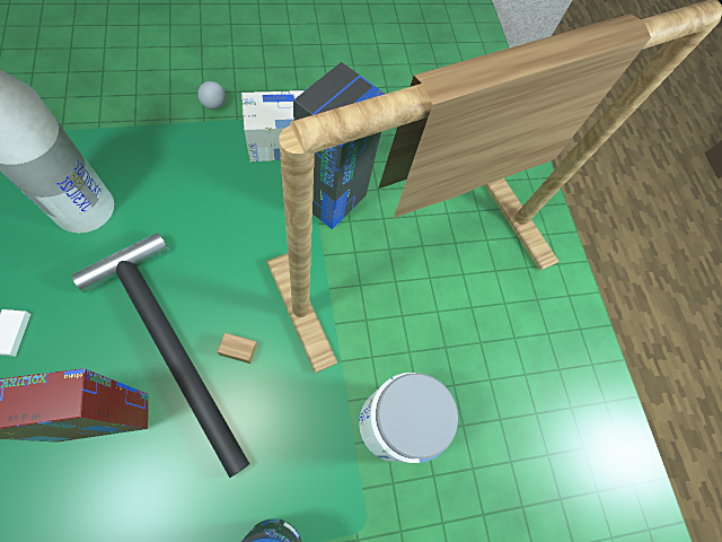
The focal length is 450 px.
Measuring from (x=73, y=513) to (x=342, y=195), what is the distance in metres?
0.456

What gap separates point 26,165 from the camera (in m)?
0.454

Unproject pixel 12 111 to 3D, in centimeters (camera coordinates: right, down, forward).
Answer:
(-32.0, -14.7, 41.1)

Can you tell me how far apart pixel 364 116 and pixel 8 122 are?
362 millimetres

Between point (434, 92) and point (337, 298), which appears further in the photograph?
point (337, 298)

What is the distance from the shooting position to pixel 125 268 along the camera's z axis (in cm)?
54.8

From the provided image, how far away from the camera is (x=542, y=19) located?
1443 mm

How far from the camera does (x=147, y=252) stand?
562mm

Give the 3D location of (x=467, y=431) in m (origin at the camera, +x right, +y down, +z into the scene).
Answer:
(0.131, 0.197, 0.548)

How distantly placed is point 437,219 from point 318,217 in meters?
0.174

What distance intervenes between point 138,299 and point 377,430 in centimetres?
32.5

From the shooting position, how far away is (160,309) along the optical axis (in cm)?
54.2

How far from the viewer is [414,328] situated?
23.24 inches

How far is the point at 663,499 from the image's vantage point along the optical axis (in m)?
0.544

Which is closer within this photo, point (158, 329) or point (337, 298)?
point (158, 329)

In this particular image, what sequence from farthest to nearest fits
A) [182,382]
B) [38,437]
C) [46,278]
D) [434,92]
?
[46,278] > [182,382] > [38,437] > [434,92]

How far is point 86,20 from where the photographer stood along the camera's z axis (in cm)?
72.3

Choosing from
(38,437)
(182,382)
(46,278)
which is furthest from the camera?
(46,278)

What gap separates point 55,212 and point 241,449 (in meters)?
0.358

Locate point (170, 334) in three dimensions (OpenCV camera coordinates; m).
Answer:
(-0.224, 0.075, 0.527)

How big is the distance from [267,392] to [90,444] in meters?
0.197

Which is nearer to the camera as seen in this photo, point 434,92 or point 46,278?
point 434,92

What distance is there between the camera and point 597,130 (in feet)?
1.558
